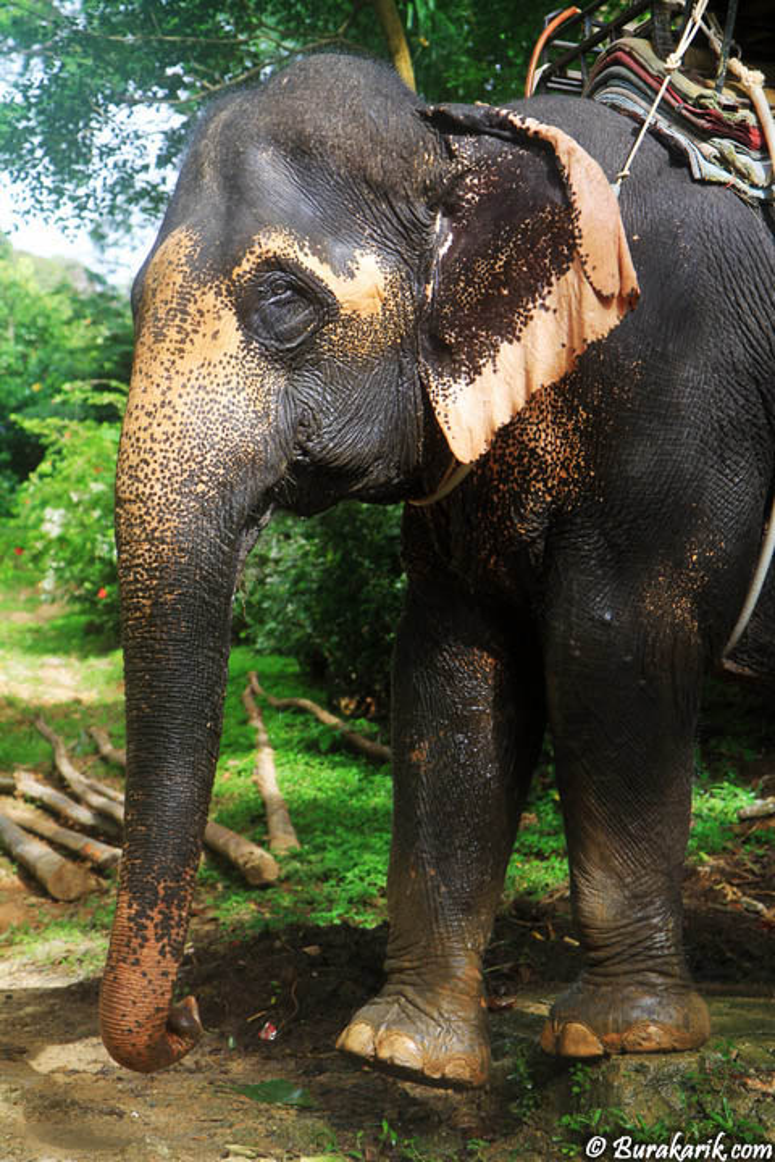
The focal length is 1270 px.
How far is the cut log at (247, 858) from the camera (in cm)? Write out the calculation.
Edges: (205, 830), (278, 880)
Physical span ≈ 39.1 cm
Span in the image = √((278 − 205)² + (880 − 830)²) = 88 px
Depth = focal length × physical span / span in the image = 1270 × 39.1 / 88 = 564.3 cm
